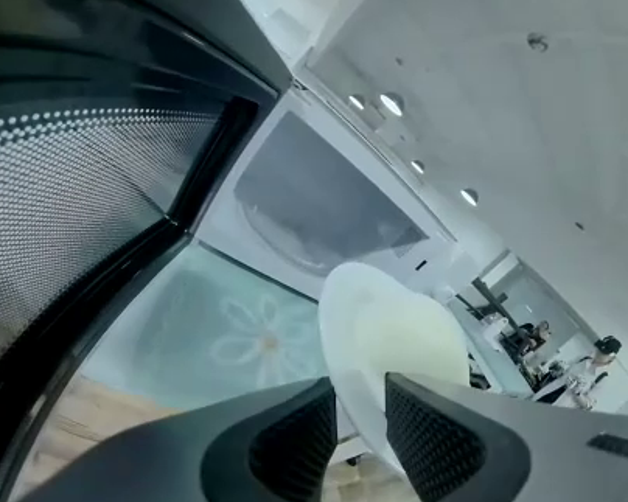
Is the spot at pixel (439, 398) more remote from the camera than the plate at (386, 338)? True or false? False
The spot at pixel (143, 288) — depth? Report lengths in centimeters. Around 22.1 cm
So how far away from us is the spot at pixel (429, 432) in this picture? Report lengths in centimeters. Around 6.0 cm
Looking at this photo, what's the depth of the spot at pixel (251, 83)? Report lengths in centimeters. Around 15.4 cm
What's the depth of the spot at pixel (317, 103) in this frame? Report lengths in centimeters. Around 24.3 cm
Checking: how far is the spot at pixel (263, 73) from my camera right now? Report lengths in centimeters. Around 15.5 cm
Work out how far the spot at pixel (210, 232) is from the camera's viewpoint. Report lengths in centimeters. Around 32.0 cm
